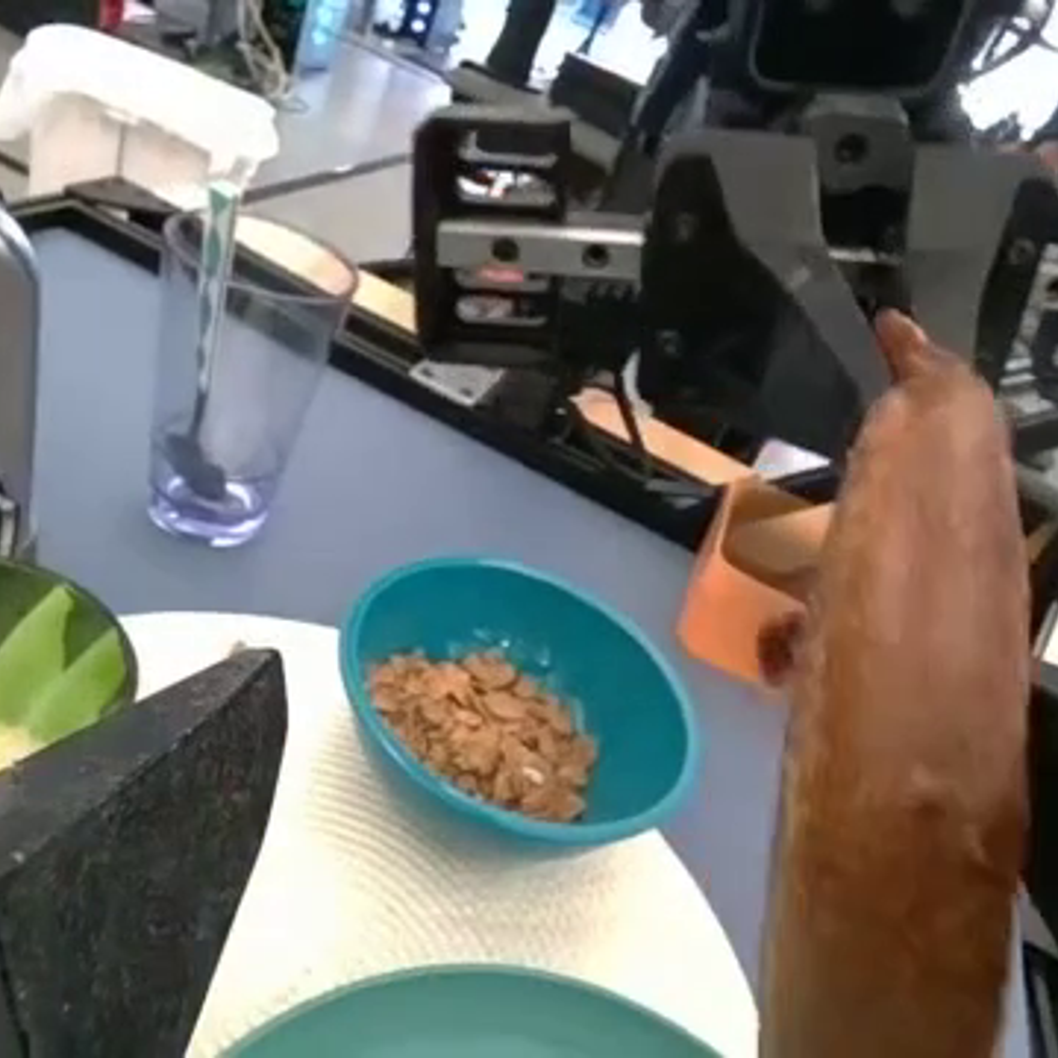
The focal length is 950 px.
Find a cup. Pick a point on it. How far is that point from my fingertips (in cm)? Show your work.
Where the fingertips would meet: pixel (619, 705), depth: about 11.0 cm
Cup: pixel (251, 321), depth: about 41.5 cm
Forward = object depth - fingertip depth = 41.5 - 11.0 = 30.5 cm
Right of the fingertips: about -13.3 cm
Down from the fingertips: about -11.4 cm
Total distance = sqrt(forward^2 + right^2 + down^2) = sqrt(30.5^2 + (-13.3)^2 + (-11.4)^2) = 35.2 cm
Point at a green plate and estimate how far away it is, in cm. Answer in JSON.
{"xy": [442, 1012], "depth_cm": 30.9}
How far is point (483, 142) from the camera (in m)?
0.200
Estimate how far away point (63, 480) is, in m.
0.486
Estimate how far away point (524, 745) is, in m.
0.421
